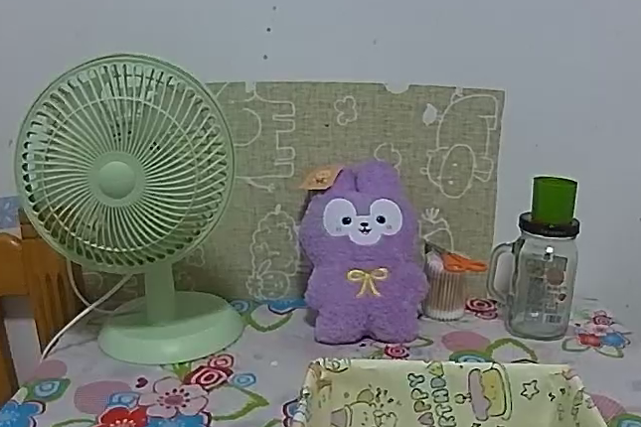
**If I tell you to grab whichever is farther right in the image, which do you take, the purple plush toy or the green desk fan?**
the purple plush toy

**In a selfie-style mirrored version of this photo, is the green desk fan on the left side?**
no

